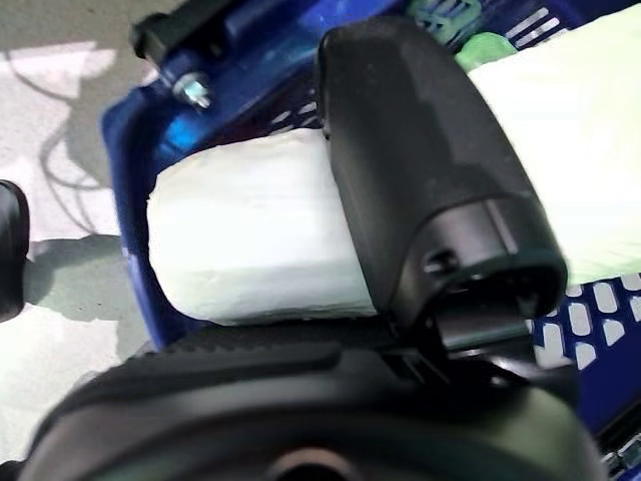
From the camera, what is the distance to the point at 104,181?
1.287 ft

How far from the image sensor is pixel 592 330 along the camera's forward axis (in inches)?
7.40

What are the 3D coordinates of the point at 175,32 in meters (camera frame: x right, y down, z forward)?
(-0.053, -0.077, 0.115)

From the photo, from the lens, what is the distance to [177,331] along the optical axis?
133 millimetres

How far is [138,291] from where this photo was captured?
128mm

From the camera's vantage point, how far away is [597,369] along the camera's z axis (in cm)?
16.8

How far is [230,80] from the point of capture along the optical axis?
0.137m

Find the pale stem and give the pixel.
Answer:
(250, 242)

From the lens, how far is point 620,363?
6.49 inches

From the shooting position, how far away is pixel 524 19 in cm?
28.1

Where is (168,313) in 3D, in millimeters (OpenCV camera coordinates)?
(-64, 34, 132)
